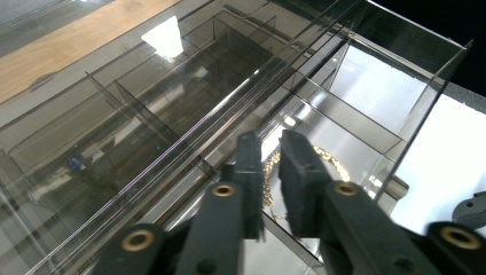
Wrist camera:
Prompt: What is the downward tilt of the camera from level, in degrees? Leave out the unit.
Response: 59

